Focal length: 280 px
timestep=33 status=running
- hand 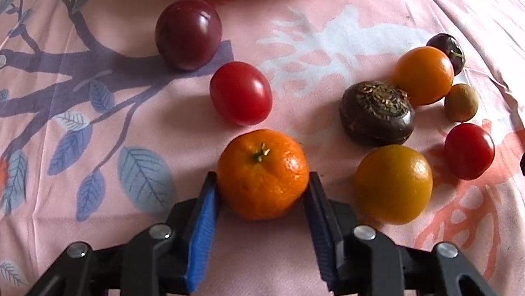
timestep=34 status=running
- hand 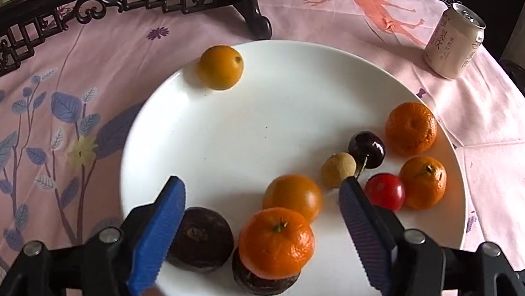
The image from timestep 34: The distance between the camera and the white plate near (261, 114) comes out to two hundred forty-two millimetres.
